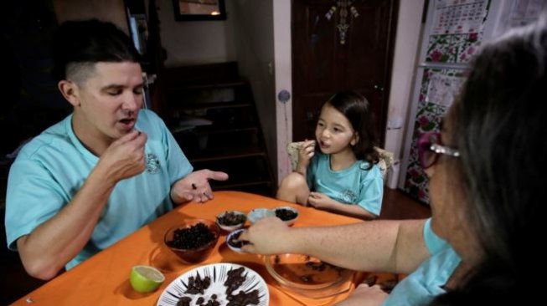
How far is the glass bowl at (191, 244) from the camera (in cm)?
101.5
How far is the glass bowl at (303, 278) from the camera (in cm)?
90.5
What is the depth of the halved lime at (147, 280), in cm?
85.6
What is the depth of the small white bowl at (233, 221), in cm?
113.9
